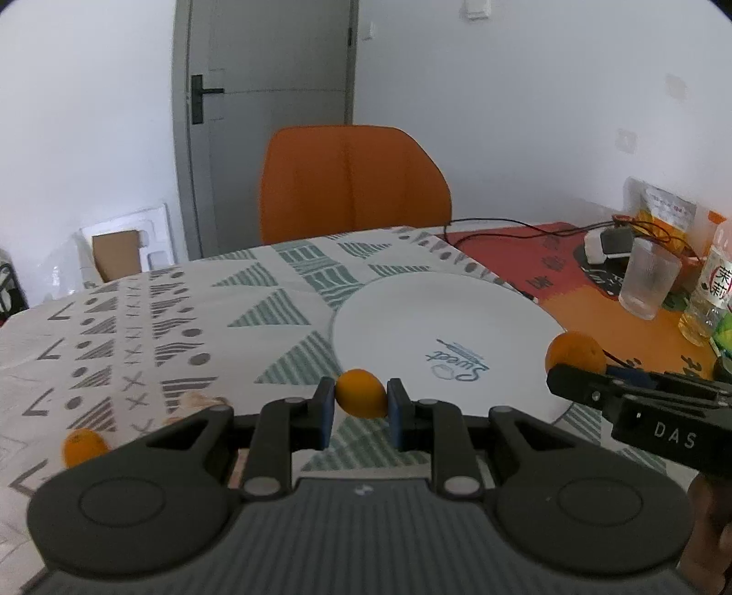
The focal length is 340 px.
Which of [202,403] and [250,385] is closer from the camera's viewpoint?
[202,403]

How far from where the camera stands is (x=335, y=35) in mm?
1281

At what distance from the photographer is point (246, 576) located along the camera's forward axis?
0.04m

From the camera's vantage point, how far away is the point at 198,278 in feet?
1.27

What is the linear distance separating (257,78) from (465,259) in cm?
141.2

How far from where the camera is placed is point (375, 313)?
29.8 cm

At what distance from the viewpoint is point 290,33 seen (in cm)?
118.7

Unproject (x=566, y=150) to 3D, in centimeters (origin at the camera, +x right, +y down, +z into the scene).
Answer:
(52.4, -40.0, 69.5)

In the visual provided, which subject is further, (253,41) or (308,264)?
(253,41)

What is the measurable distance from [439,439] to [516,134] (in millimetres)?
1005

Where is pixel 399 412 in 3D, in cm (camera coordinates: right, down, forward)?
(1.2, 3.4, 10.6)

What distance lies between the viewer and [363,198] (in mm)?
779

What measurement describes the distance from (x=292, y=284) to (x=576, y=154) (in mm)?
776

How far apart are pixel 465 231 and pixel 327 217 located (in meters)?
0.30

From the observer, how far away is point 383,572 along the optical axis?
3.9 centimetres

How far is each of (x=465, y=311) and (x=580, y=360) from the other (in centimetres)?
15.9

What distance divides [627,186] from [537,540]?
0.85 metres

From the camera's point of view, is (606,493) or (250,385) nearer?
(606,493)

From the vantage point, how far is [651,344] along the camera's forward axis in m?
0.32

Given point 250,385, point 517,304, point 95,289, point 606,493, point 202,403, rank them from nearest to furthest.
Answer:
point 606,493 < point 202,403 < point 250,385 < point 517,304 < point 95,289

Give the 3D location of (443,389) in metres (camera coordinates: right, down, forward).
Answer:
(0.063, 0.065, 0.255)

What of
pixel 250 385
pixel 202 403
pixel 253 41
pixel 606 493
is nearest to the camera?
pixel 606 493

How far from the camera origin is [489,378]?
26.6cm
